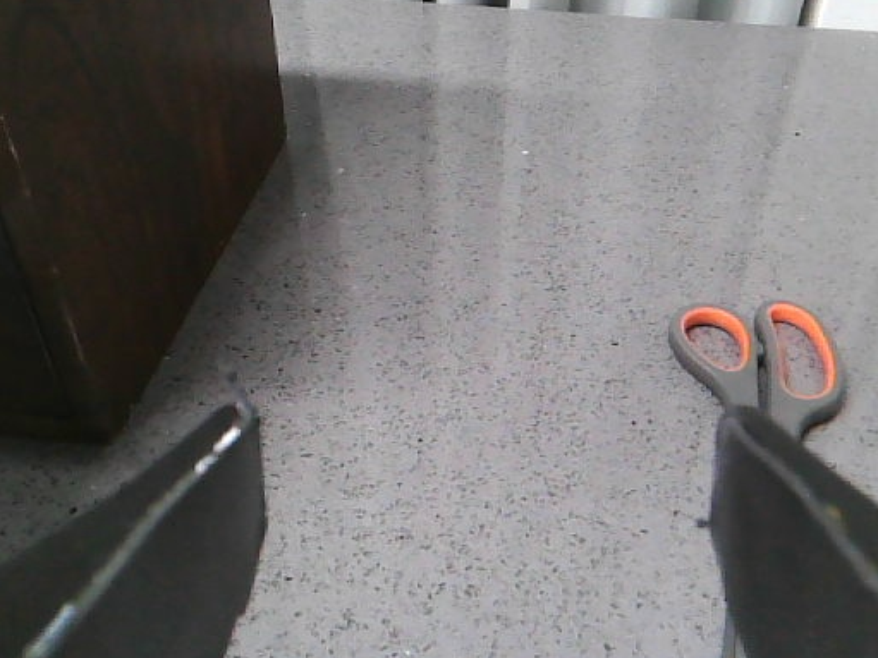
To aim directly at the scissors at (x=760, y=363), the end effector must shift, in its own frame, down.
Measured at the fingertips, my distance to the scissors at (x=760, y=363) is 306 mm.
